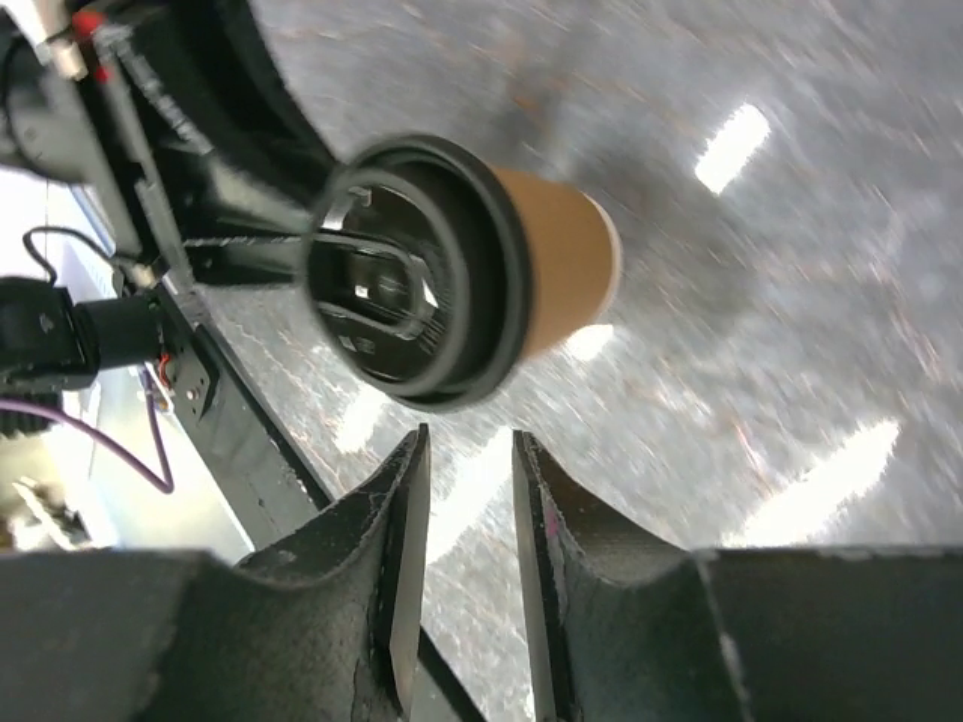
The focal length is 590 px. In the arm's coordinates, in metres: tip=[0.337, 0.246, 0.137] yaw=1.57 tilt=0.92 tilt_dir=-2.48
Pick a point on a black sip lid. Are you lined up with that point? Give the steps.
Black sip lid: pixel (416, 269)
Where the gripper would land if it went straight down: (658, 367)
Offset right in the picture ≈ -0.020 m
Offset up in the picture ≈ 0.043 m
Picture right, in the arm's axes = (cos(yaw), sin(yaw)) = (cos(1.57), sin(1.57)) = (0.001, 1.000)
Picture up, in the arm's axes = (-sin(yaw), cos(yaw)) = (-1.000, 0.001)
Move = offset right × picture right + offset up × picture up = -0.020 × (0.001, 1.000) + 0.043 × (-1.000, 0.001) = (-0.043, -0.020) m
Target = tip + move = (0.337, 0.246) + (-0.043, -0.020) = (0.294, 0.226) m
Distance to move = √((-0.043)² + (-0.020)²) = 0.047 m
Lined up (within 0.02 m)? 0.047 ≥ 0.02, so no
